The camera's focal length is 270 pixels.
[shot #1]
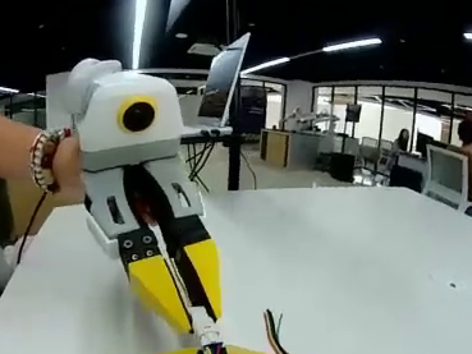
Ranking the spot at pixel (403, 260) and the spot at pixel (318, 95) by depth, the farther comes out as the spot at pixel (318, 95).
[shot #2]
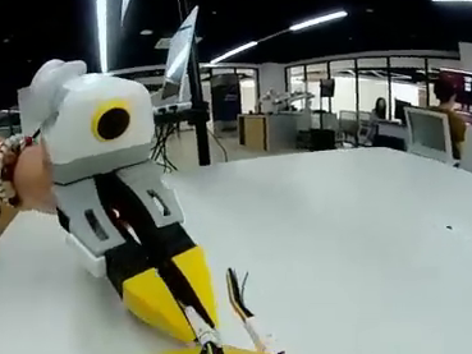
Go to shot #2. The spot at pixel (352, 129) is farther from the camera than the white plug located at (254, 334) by 5.0 metres.
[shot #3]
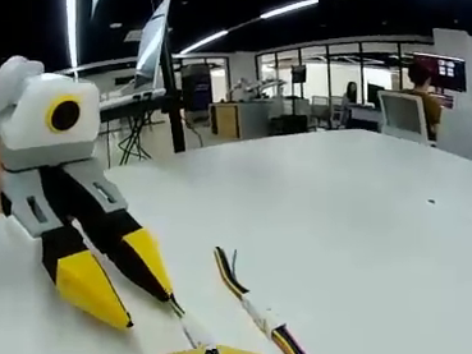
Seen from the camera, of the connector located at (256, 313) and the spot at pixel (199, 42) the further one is the spot at pixel (199, 42).
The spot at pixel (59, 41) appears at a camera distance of 3.9 metres.
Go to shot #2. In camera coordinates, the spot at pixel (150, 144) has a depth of 0.2 metres.
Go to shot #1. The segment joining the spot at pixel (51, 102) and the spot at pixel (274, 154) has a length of 5.0 metres.
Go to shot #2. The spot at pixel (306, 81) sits 5.9 metres from the camera.
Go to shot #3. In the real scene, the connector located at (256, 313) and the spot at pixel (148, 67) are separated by 0.6 metres, point to point.
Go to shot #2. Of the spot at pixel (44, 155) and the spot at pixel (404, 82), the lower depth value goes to the spot at pixel (44, 155).
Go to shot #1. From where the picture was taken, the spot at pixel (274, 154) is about 5.3 metres away.
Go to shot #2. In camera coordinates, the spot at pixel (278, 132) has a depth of 5.2 metres.
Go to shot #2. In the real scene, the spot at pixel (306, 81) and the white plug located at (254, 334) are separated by 6.4 metres, point to point.
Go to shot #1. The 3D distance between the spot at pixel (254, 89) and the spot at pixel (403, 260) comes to 5.9 metres.
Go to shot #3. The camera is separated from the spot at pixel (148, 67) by 0.6 metres.
